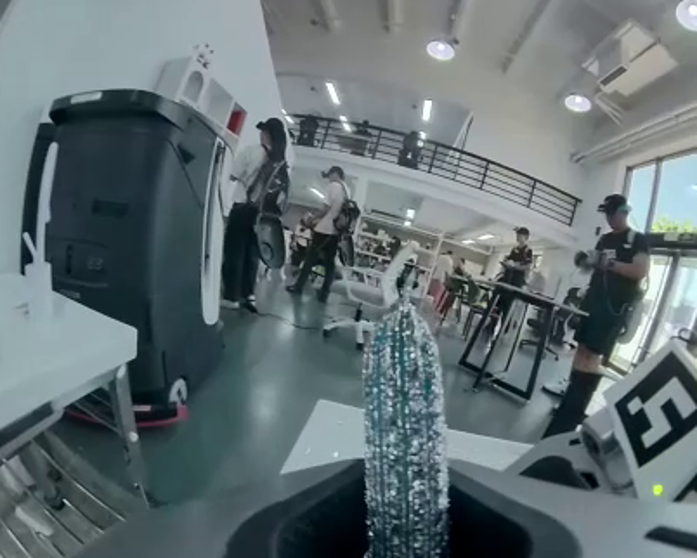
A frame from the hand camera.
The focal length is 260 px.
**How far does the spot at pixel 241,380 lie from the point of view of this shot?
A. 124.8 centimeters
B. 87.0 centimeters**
A

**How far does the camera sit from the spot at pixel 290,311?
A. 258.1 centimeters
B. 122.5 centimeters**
A

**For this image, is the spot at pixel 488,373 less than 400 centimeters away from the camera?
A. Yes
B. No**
A

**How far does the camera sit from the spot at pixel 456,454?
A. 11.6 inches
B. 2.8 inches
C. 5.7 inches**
A

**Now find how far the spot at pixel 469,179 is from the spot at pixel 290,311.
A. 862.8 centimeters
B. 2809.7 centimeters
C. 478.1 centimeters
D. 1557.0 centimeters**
C

